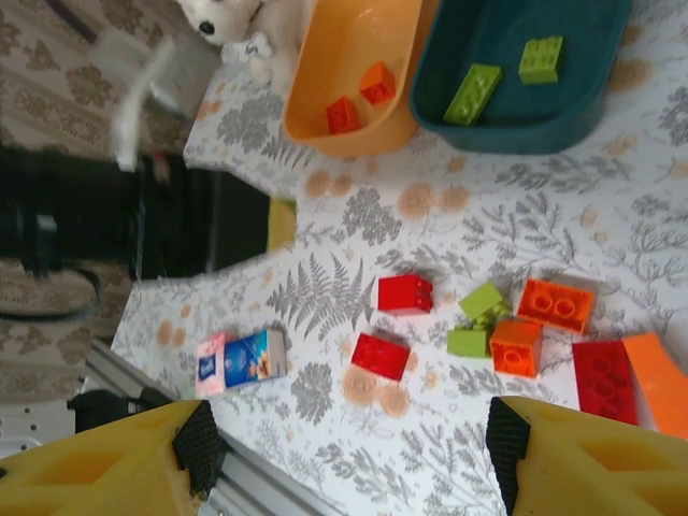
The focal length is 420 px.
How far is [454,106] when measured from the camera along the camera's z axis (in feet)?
1.382

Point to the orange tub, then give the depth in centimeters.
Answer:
(344, 43), 55.5 centimeters

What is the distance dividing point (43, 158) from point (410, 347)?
1.023ft

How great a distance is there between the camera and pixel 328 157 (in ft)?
1.736

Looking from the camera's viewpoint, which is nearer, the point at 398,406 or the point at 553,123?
the point at 553,123

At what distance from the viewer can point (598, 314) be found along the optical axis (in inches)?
12.29

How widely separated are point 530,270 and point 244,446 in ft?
1.190

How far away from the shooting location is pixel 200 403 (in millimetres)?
85

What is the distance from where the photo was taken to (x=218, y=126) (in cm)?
70.8

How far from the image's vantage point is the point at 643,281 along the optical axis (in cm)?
30.2

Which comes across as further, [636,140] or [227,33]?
[227,33]

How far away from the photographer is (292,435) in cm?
44.2

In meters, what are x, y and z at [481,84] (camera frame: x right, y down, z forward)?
(0.131, -0.170, 0.408)

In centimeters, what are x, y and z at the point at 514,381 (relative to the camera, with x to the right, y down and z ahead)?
(13.3, 9.8, 33.3)

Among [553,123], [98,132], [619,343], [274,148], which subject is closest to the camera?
[619,343]

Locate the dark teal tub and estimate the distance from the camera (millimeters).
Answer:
[505,32], 426 millimeters

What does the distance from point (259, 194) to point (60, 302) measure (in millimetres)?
651

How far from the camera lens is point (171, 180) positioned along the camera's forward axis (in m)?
0.205

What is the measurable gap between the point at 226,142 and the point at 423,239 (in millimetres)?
414
